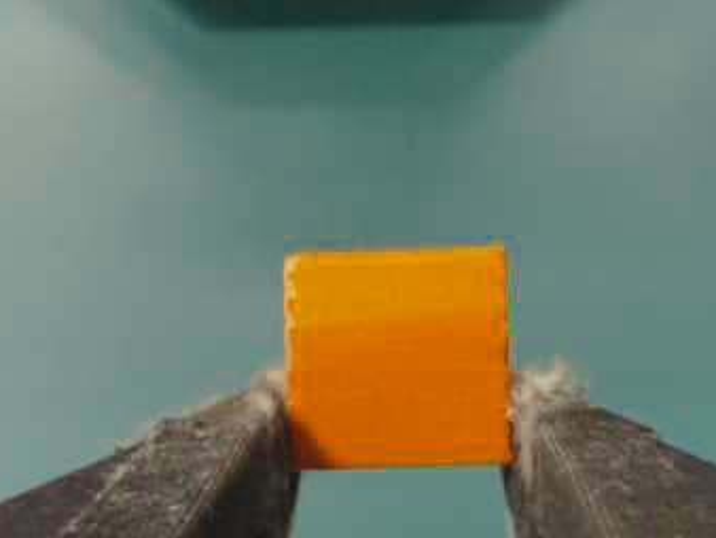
Input: How far would I have to move to get from the spot at pixel [462, 128] to the spot at pixel [179, 320] in a straight line, in mm? Leave out the unit.
Output: 77
Input: the depth at the spot at pixel [20, 445], in mm? Leave out the unit.
Output: 275
Input: How far away does the spot at pixel [274, 102] sit from the point where this was shot, in mm? Leave out the unit.
Output: 313
Input: If I drew a straight line from the spot at pixel [274, 102] to the spot at pixel [56, 270], how long would it be, in mm? Leave out the unit.
Output: 62
Input: distance the spot at pixel [20, 445] and the spot at pixel [352, 217]
(Unit: mm) Leave out the unit.
Output: 84
Input: Judge whether the spot at pixel [56, 270] lies more than 230 millimetres away from the camera.
Output: Yes.
Input: Where along the depth axis is the spot at pixel [462, 128], counting from the camera, in mm? Leave out the unit.
Output: 308
